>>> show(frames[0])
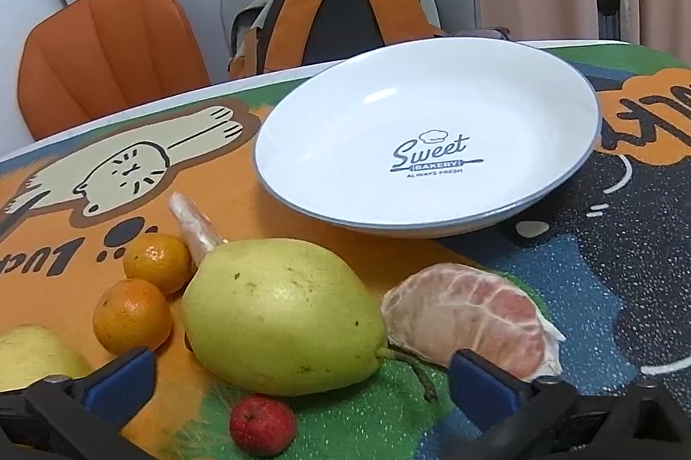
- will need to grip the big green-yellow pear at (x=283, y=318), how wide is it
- Around 0.077 m across.
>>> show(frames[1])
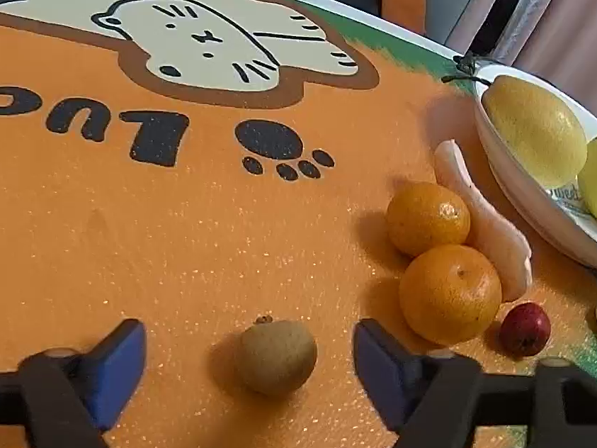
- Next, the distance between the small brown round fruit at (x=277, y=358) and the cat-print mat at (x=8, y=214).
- About 0.117 m apart.
